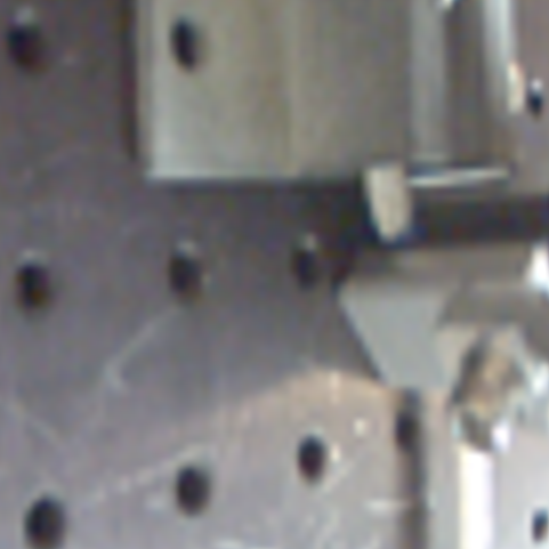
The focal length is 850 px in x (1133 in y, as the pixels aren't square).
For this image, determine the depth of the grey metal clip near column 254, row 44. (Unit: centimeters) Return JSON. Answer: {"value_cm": 12.7}
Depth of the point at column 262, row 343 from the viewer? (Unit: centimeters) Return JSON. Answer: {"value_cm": 13.3}
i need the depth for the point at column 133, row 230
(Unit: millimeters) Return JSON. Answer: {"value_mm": 117}
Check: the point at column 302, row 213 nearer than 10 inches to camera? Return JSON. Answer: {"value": true}
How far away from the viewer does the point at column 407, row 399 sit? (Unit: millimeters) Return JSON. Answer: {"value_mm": 157}
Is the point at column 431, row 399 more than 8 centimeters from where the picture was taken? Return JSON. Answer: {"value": true}
